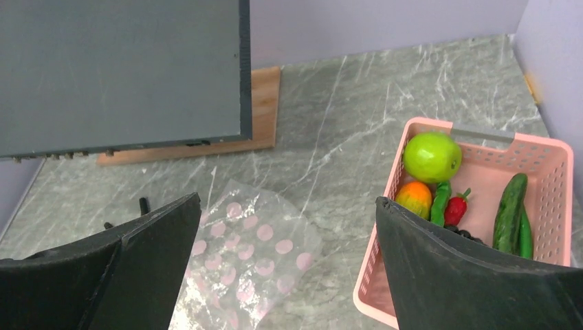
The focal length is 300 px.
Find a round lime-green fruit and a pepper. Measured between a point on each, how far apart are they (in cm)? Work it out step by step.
Round lime-green fruit: at (432, 156), depth ≈ 41.8 cm
Pepper: at (456, 209), depth ≈ 42.7 cm
Gap in the image plane ≈ 8.6 cm
Depth gap = 42.7 − 41.8 = 0.9 cm
Distance = √(gap in the image plane² + depth gap²) = √(8.6² + 0.9²) = 8.6 cm
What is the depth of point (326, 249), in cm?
48.1
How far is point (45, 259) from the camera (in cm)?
6.7
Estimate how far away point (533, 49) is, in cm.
53.9
